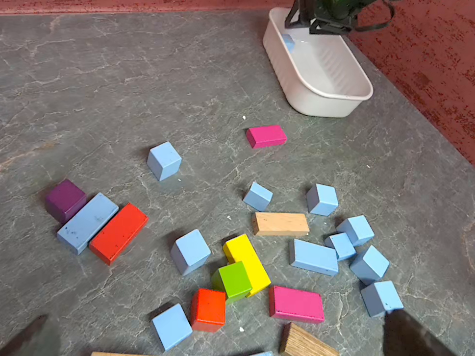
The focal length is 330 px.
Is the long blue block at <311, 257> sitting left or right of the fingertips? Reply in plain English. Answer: In the photo, the long blue block at <311, 257> is found to the right of the gripper.
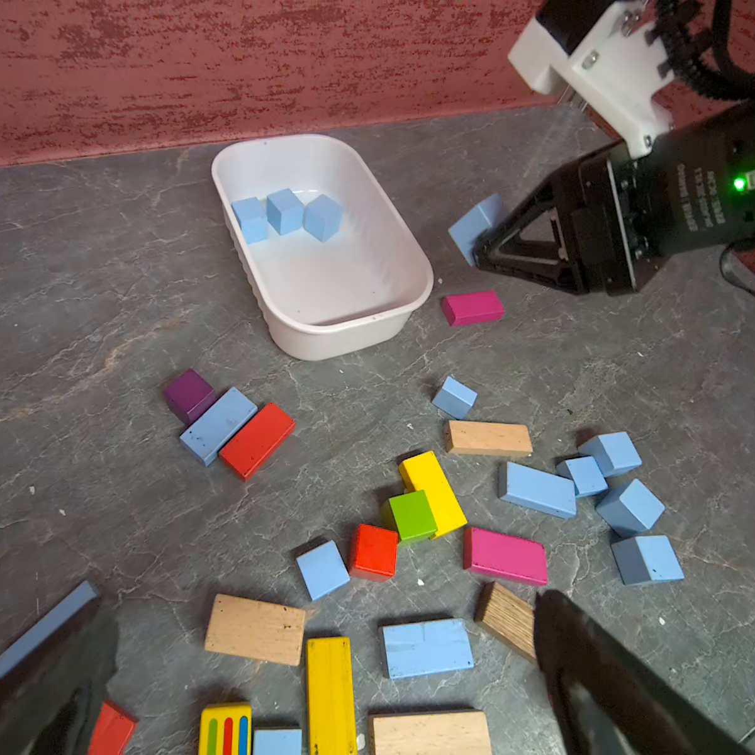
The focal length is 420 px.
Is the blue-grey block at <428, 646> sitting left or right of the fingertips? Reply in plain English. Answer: In the photo, the blue-grey block at <428, 646> is found to the right of the gripper.
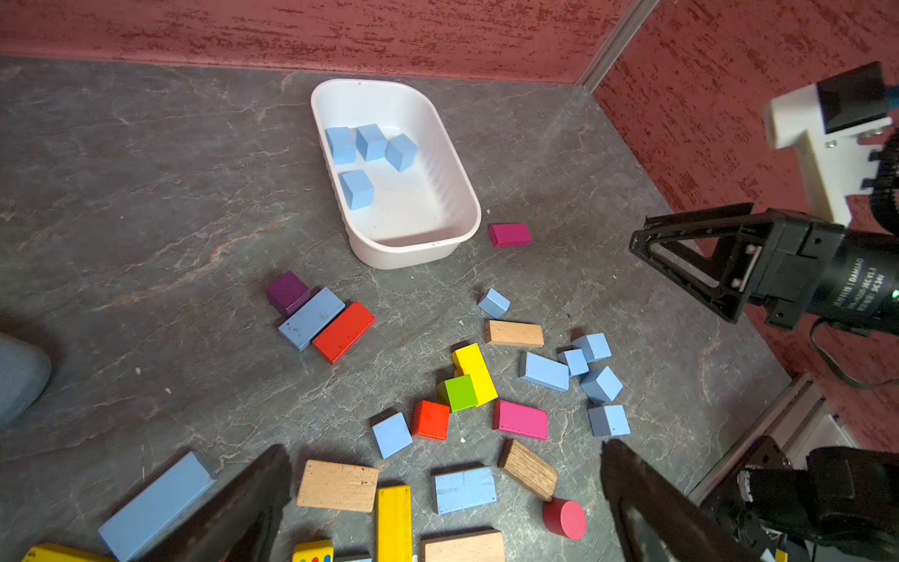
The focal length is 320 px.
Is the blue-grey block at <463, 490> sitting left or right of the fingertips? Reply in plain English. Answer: In the photo, the blue-grey block at <463, 490> is found to the right of the gripper.
